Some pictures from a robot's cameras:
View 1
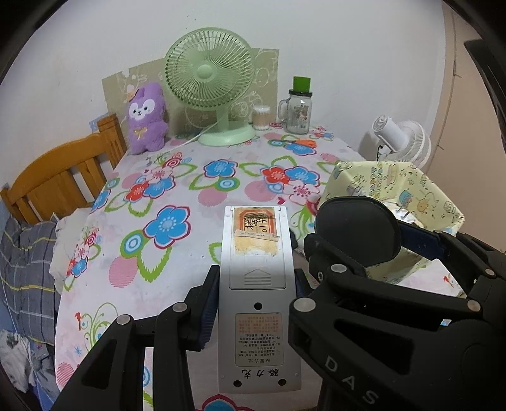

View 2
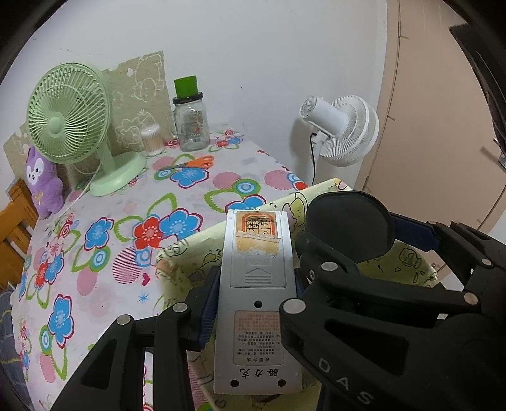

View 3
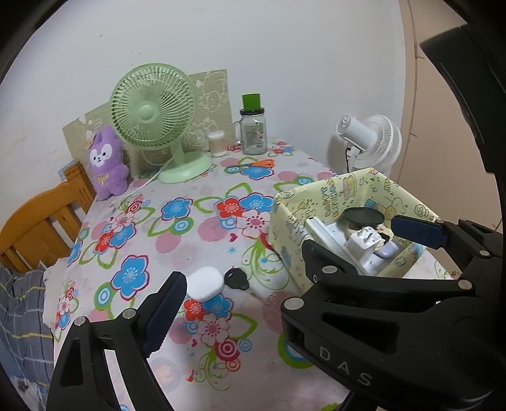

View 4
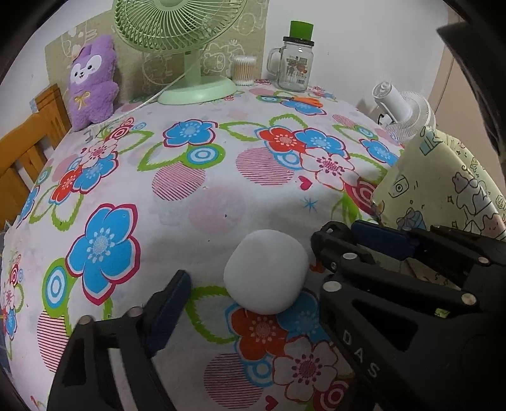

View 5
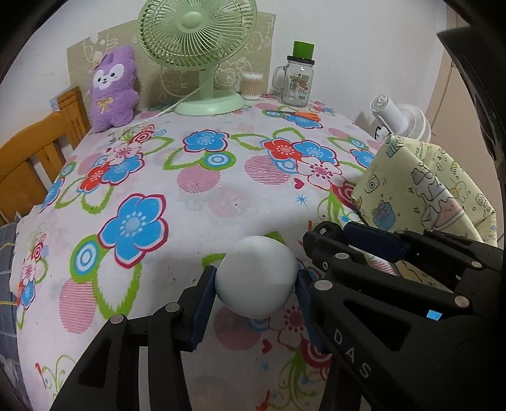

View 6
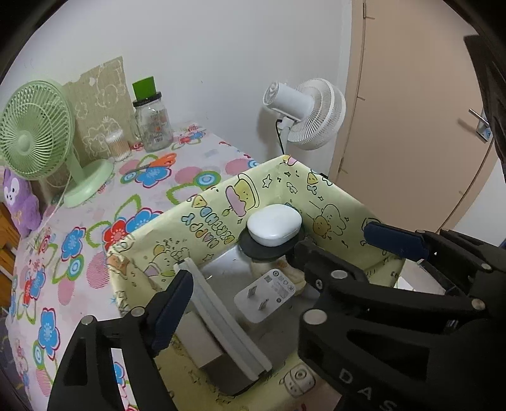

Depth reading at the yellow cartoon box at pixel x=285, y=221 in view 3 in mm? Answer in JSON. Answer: {"estimate_mm": 212}
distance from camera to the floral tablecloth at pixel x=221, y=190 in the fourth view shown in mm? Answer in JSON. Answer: {"estimate_mm": 166}
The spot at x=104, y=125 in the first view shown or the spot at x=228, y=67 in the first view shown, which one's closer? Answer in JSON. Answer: {"estimate": "spot at x=228, y=67 in the first view shown"}
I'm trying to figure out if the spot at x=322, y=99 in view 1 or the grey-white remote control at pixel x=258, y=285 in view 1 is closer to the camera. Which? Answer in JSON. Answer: {"estimate": "grey-white remote control at pixel x=258, y=285 in view 1"}
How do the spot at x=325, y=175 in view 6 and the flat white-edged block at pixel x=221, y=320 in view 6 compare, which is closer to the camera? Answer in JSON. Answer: {"estimate": "flat white-edged block at pixel x=221, y=320 in view 6"}
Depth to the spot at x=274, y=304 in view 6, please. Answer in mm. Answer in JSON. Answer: {"estimate_mm": 134}
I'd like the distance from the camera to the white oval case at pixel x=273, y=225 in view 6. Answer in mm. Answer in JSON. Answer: {"estimate_mm": 185}
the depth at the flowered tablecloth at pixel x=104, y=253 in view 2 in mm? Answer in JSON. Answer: {"estimate_mm": 245}
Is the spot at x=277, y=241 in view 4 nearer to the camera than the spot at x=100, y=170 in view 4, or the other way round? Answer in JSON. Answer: {"estimate": "spot at x=277, y=241 in view 4"}
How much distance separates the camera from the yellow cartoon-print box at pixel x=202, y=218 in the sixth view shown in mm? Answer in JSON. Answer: {"estimate_mm": 162}
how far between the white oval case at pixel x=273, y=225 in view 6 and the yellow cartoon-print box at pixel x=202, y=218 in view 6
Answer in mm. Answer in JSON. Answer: {"estimate_mm": 67}
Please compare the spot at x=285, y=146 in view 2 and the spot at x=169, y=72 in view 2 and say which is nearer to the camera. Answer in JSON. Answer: {"estimate": "spot at x=169, y=72 in view 2"}
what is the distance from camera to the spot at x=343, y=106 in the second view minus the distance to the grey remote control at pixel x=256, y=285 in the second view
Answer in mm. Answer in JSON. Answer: {"estimate_mm": 463}
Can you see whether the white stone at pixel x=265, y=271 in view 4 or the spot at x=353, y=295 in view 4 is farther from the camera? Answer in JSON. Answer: {"estimate": "white stone at pixel x=265, y=271 in view 4"}
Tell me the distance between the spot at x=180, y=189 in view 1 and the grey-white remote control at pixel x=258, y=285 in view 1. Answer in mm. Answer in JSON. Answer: {"estimate_mm": 312}
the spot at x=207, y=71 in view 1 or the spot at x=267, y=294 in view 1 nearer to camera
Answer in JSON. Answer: {"estimate": "spot at x=267, y=294 in view 1"}
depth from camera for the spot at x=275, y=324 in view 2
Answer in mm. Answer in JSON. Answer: {"estimate_mm": 91}
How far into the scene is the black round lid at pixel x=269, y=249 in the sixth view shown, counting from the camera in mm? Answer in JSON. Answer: {"estimate_mm": 181}
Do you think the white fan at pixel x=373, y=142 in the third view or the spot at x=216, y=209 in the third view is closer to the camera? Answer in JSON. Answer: {"estimate": "spot at x=216, y=209 in the third view"}
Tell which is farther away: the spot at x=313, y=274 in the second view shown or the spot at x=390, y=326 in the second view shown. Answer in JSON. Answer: {"estimate": "spot at x=313, y=274 in the second view shown"}
